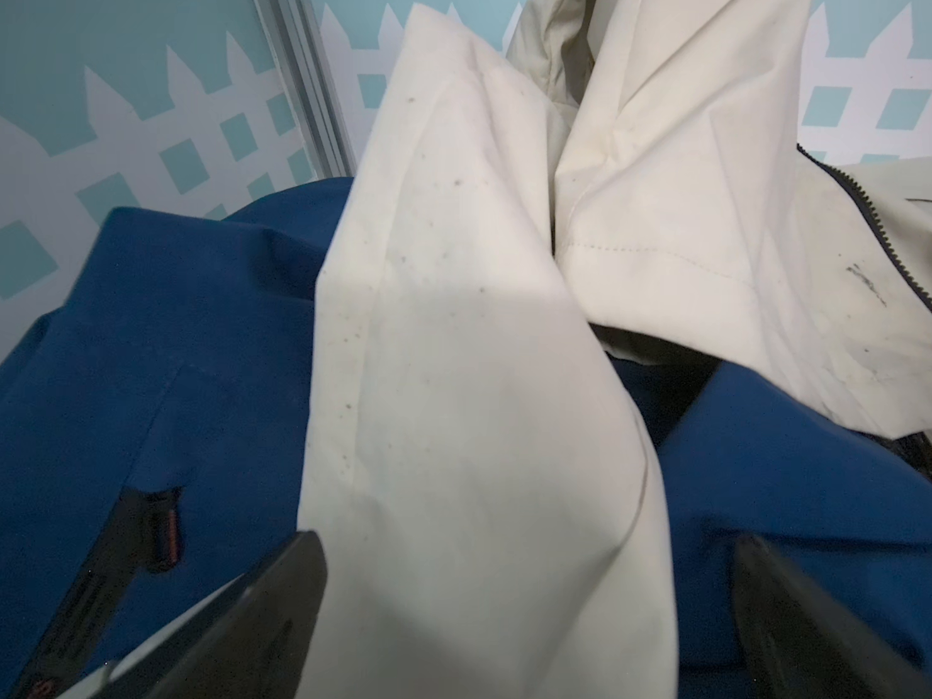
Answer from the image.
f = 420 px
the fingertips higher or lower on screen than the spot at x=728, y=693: higher
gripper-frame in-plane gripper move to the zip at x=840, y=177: 18.7 centimeters right / 4.6 centimeters up
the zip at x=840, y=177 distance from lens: 24.9 centimeters
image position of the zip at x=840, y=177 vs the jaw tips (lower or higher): higher
